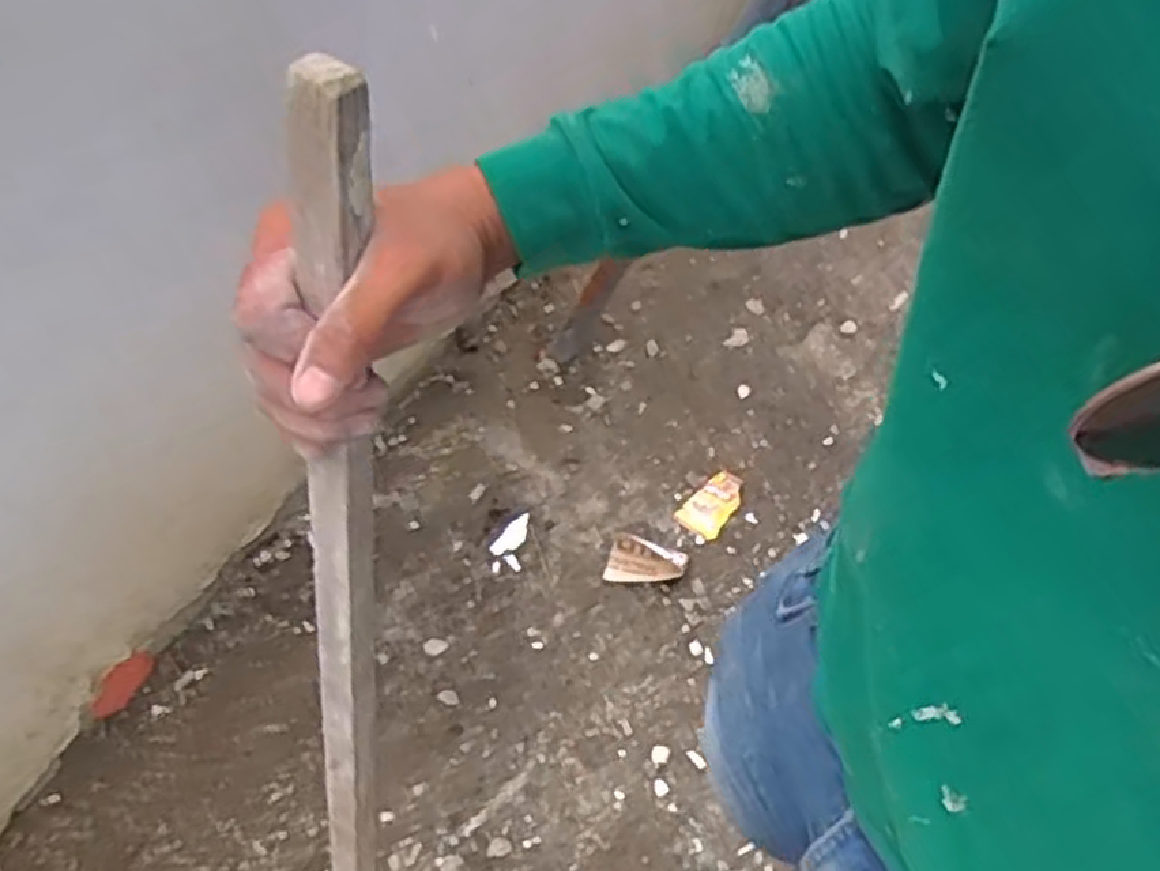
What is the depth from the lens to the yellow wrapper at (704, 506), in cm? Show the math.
Edge pixels: (733, 474), (690, 532)
Real span parallel to the image plane ≈ 12.0 cm
Apparent span = √((733 - 690)² + (532 - 474)²) = 72 px
Focal length ≈ 1000 px
Distance = focal length × real span / apparent span = 1000 × 12.0 / 72 = 166.7 cm
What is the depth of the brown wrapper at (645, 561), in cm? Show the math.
Edge pixels: (607, 559), (688, 559)
Real span parallel to the image plane ≈ 12.8 cm
Apparent span = 688 - 607 = 81 px
Distance = focal length × real span / apparent span = 1000 × 12.8 / 81 = 158.0 cm
